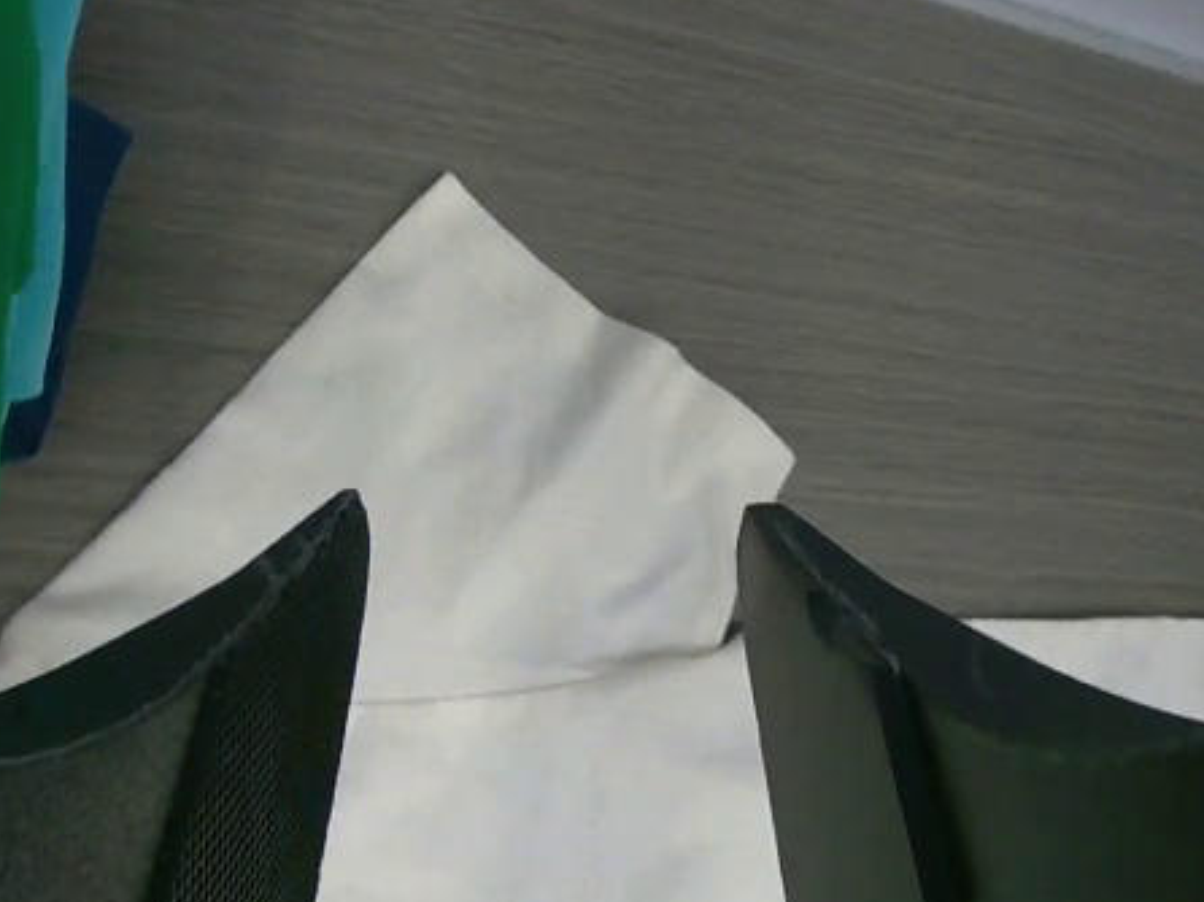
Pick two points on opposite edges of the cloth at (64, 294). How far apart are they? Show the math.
True size ≈ 10.5 cm
Edges: (32, 455), (102, 111)
Size in pixels = sqrt((102 - 32)^2 + (455 - 111)^2) = 351 px
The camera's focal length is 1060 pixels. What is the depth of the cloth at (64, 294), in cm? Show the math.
Depth = focal length * true size / size in pixels = 1060 * 10.5 / 351 = 31.7 cm
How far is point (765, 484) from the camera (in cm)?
39.9
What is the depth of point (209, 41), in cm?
34.4
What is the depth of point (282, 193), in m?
0.348
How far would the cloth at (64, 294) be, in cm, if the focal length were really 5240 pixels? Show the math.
Depth = focal length * true size / size in pixels = 5240 * 10.5 / 351 = 156.8 cm
